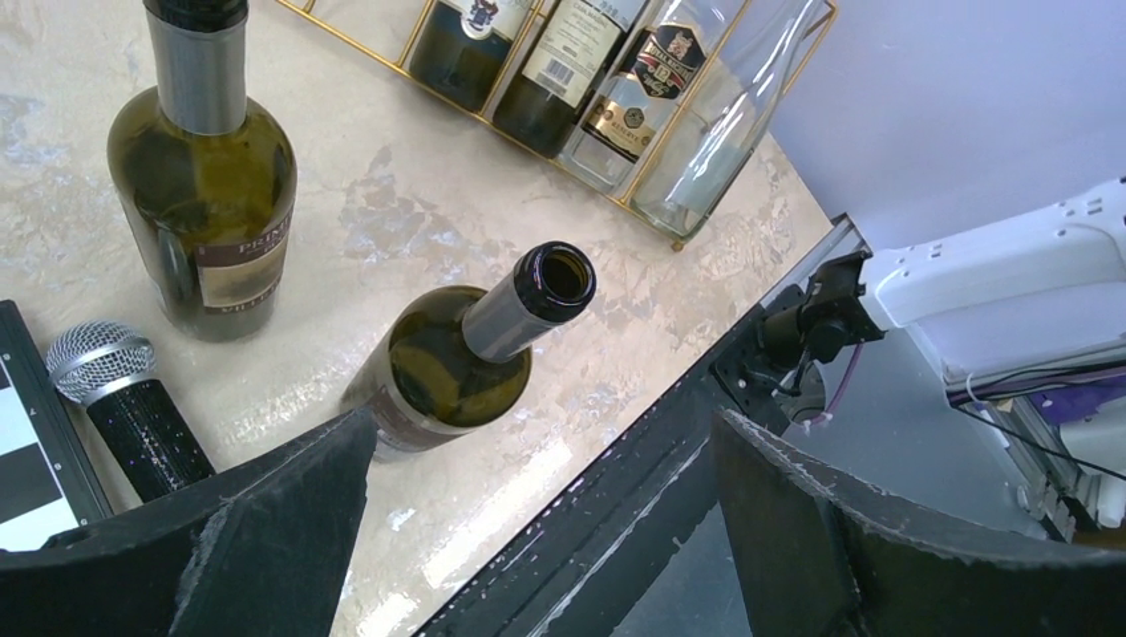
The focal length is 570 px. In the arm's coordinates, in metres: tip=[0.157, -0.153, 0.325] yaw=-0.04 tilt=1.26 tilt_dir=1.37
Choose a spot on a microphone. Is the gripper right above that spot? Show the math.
Microphone: pixel (100, 357)
Going straight down, the gripper lands at: (351, 501)
Gap right in the image ≈ -0.156 m
Gap up in the image ≈ 0.069 m
Image right, in the arm's axes = (cos(yaw), sin(yaw)) = (cos(-0.04), sin(-0.04)) = (0.999, -0.040)
Image up, in the arm's axes = (-sin(yaw), cos(yaw)) = (0.040, 0.999)
Move = gap right * image right + gap up * image up = -0.156 * (0.999, -0.040) + 0.069 * (0.040, 0.999) = (-0.153, 0.075) m
New position = tip + move = (0.157, -0.153) + (-0.153, 0.075) = (0.004, -0.078) m
Distance to move = sqrt((-0.153)^2 + 0.075^2) = 0.170 m
Lined up (within 0.02 m)? 0.170 >= 0.02, so no
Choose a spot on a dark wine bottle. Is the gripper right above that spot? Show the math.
Dark wine bottle: pixel (572, 76)
Going straight down, the gripper lands at: (351, 501)
Gap right in the image ≈ 0.121 m
Gap up in the image ≈ 0.361 m
Image right, in the arm's axes = (cos(yaw), sin(yaw)) = (cos(-0.04), sin(-0.04)) = (0.999, -0.040)
Image up, in the arm's axes = (-sin(yaw), cos(yaw)) = (0.040, 0.999)
Move = gap right * image right + gap up * image up = 0.121 * (0.999, -0.040) + 0.361 * (0.040, 0.999) = (0.135, 0.356) m
New position = tip + move = (0.157, -0.153) + (0.135, 0.356) = (0.292, 0.203) m
Distance to move = sqrt(0.135^2 + 0.356^2) = 0.381 m
Lined up (within 0.02 m)? 0.381 >= 0.02, so no
